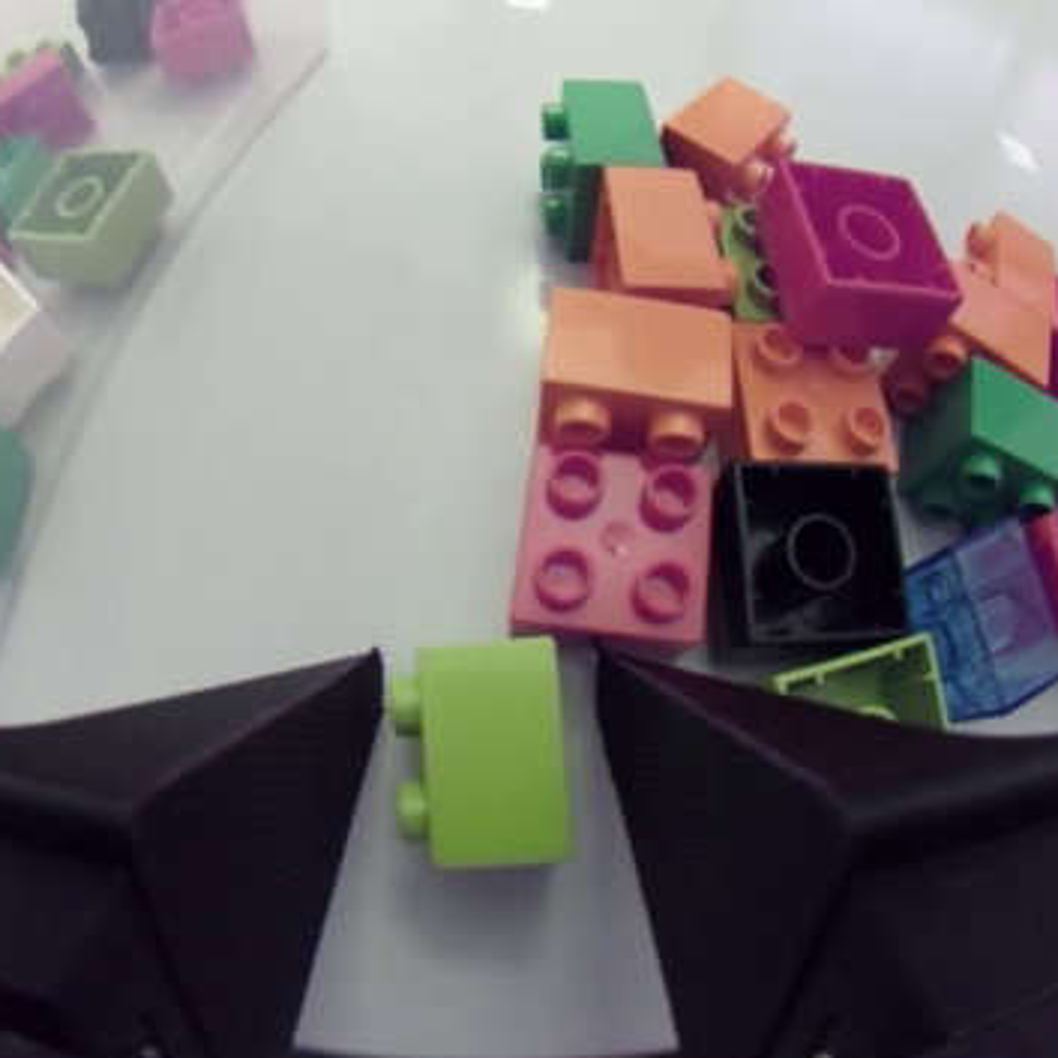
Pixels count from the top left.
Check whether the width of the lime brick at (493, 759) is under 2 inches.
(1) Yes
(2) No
(1)
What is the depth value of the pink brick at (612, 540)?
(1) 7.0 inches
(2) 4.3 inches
(2)
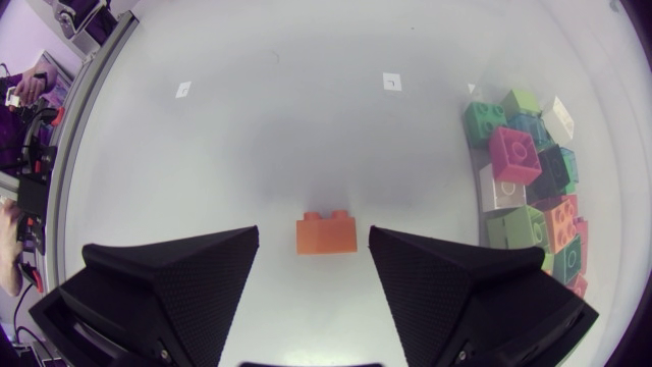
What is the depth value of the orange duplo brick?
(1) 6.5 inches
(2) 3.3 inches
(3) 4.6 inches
(3)
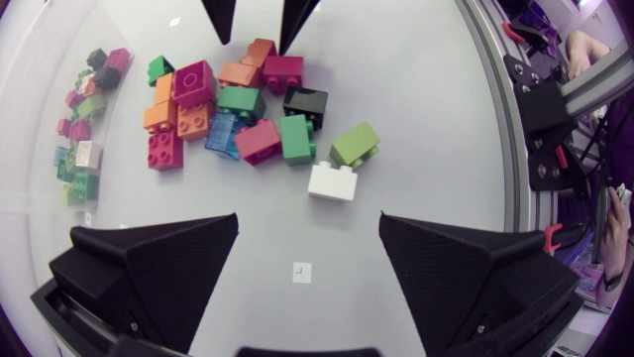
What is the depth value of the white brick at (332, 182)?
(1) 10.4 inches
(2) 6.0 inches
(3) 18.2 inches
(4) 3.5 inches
(2)
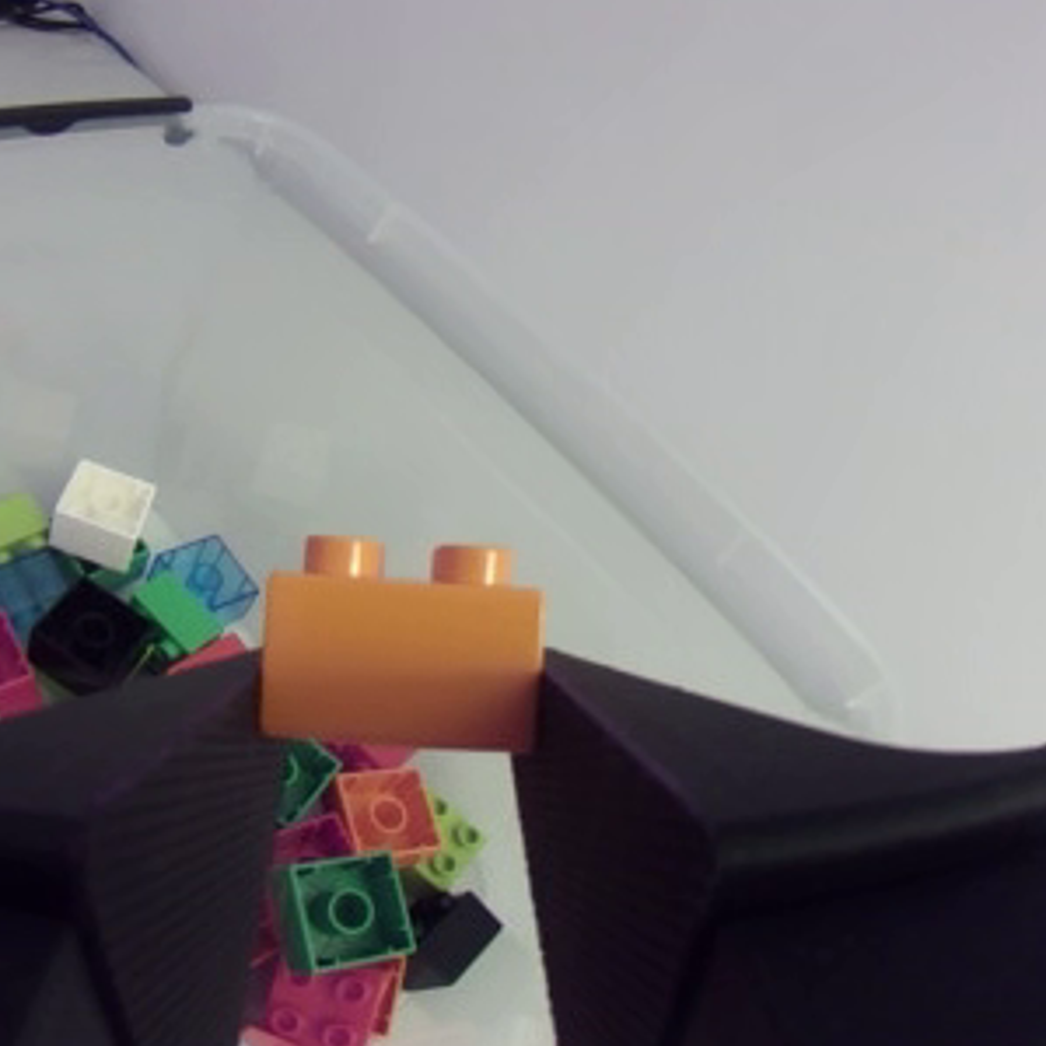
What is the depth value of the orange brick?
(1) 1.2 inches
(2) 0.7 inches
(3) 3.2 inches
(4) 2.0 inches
(3)
